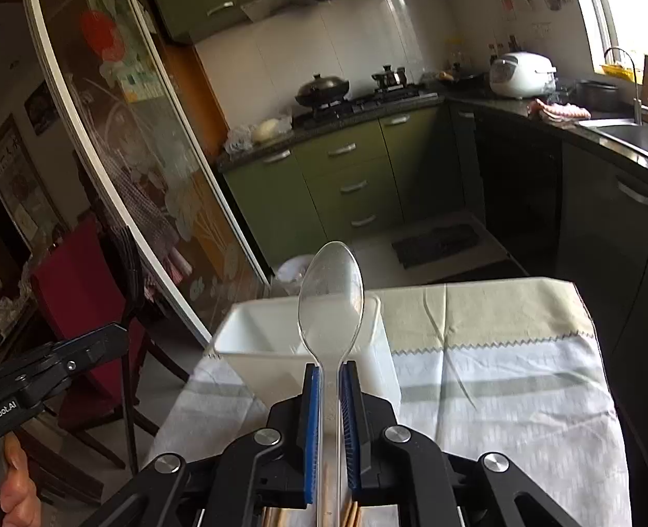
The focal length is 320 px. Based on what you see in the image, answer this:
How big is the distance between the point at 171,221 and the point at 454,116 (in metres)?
1.413

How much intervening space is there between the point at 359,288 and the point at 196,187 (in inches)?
55.66

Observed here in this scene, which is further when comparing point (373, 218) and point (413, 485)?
point (373, 218)

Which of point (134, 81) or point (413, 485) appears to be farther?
point (134, 81)

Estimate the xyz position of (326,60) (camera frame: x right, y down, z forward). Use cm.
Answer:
(1.5, -132.1, 177.1)

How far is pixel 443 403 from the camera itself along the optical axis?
30.1 centimetres

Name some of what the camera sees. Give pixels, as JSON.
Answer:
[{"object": "clear spoon", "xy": [330, 293]}]

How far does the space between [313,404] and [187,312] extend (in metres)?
0.981

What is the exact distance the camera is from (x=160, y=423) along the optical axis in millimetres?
1285

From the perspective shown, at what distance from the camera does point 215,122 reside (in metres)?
1.806

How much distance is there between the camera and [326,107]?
173.1 cm

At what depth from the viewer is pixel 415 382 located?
0.337 meters

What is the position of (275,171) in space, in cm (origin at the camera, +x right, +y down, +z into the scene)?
(-25.2, -48.7, 162.9)

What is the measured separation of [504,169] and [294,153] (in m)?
1.010

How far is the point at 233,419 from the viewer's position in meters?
0.374

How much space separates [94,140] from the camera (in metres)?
0.712

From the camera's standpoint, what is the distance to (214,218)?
146.2cm

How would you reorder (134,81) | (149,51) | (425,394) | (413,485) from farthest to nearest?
(149,51) > (134,81) > (425,394) > (413,485)
